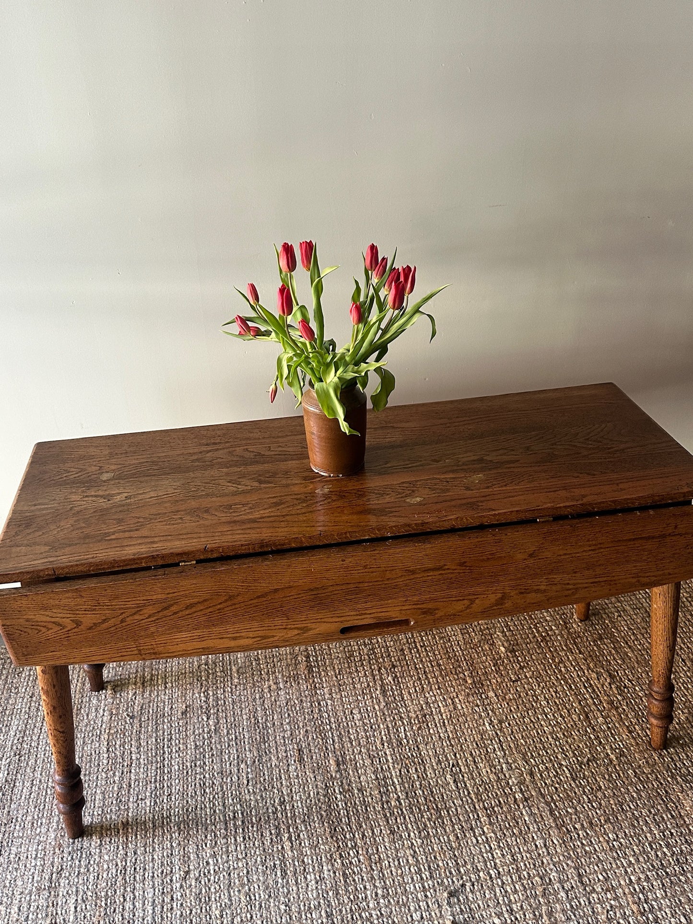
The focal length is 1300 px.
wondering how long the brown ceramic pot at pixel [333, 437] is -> about 19 centimeters
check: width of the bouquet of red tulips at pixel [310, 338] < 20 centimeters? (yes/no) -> no
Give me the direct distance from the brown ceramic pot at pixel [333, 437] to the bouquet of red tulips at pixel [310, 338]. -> about 24 centimeters
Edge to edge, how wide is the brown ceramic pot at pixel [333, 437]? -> about 13 centimeters
